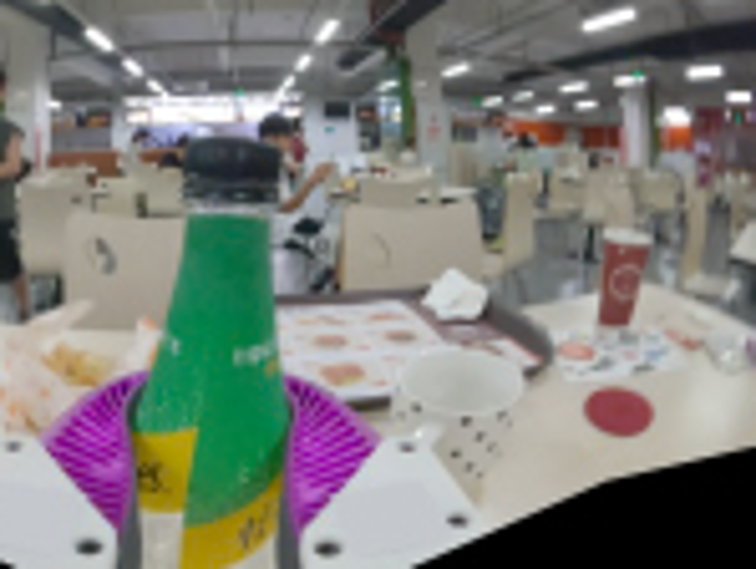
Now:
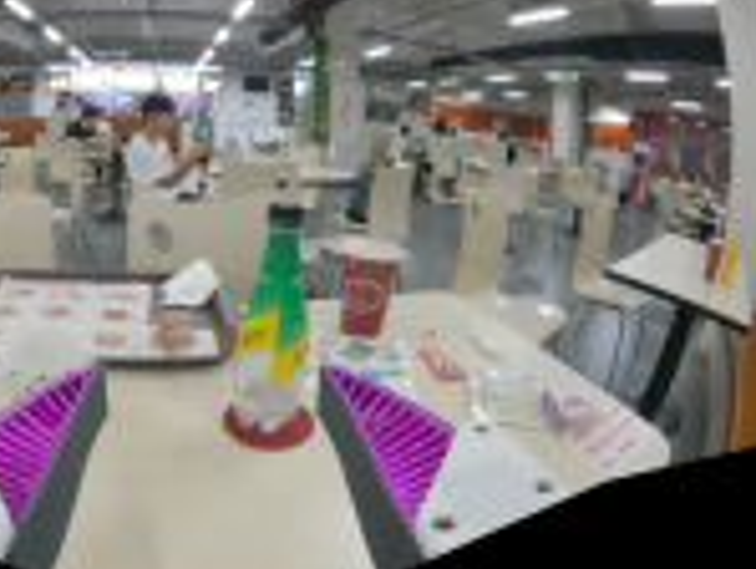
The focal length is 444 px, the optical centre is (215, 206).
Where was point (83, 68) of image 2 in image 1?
[162, 101]
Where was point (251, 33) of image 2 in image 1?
[330, 58]
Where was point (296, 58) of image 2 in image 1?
[377, 81]
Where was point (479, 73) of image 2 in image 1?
[552, 84]
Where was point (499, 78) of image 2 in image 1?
[571, 88]
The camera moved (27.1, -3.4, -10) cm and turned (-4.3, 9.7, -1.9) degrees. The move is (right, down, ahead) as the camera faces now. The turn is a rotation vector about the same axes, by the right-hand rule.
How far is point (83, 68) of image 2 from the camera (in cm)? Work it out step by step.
In image 1: (162, 101)
Lens distortion: too large to triangulate
Estimated depth ≈ 742.0 cm
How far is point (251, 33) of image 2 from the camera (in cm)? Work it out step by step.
In image 1: (330, 58)
Lens distortion: too large to triangulate
Estimated depth ≈ 785.1 cm
